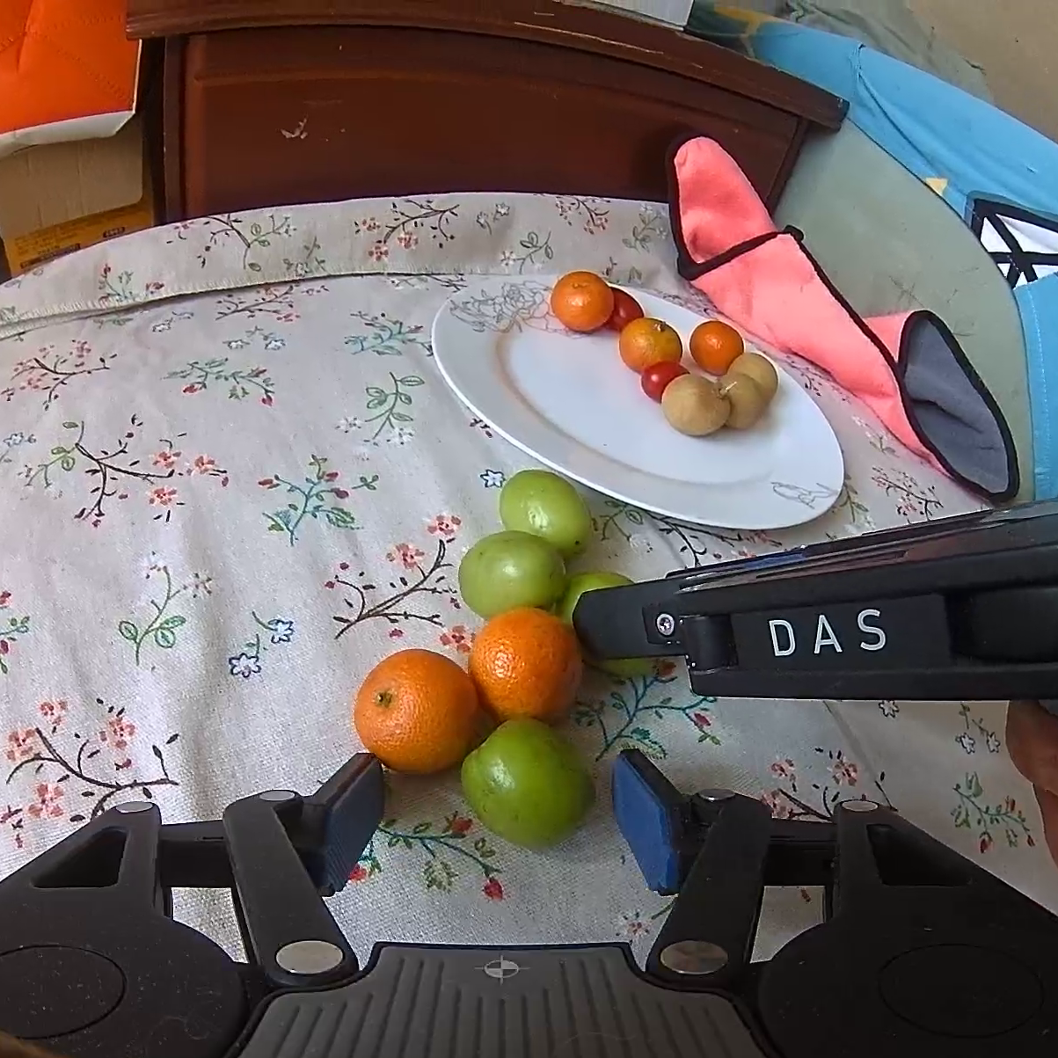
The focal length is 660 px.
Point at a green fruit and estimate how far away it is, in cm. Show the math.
Pixel: (525, 784)
Edge pixels: (487, 740), (571, 833)
Apparent size = √((571 - 487)² + (833 - 740)²) = 125 px
True size ≈ 3.1 cm
Depth = focal length · true size / apparent size = 660 · 3.1 / 125 = 16.4 cm
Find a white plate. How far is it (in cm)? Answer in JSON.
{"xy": [558, 390], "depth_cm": 27.9}
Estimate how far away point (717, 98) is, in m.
0.34
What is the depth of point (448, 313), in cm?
28.2
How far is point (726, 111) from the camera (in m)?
0.35
